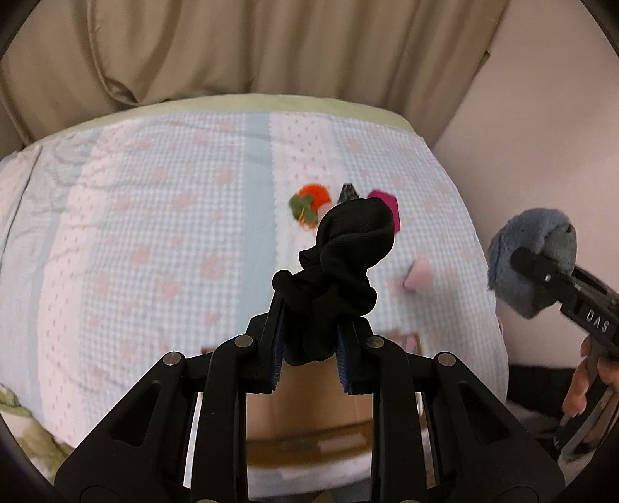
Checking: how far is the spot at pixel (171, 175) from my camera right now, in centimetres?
46.7cm

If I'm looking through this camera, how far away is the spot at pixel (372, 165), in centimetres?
58.6cm

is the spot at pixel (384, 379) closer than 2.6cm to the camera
nope

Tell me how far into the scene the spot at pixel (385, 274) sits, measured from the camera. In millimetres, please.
449mm

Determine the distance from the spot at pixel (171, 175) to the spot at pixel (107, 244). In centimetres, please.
21.3cm

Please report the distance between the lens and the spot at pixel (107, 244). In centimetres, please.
36.5cm

